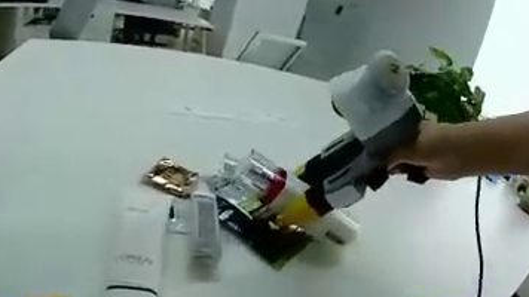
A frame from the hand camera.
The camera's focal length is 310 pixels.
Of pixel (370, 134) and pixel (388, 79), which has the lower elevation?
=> Pixel (370, 134)
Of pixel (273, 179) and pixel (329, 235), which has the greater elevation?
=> Pixel (273, 179)
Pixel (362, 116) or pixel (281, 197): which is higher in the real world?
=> Pixel (362, 116)
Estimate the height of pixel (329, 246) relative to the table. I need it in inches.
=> 0 inches
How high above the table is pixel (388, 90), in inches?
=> 8 inches
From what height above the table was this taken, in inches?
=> 9 inches
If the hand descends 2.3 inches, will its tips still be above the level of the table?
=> Yes
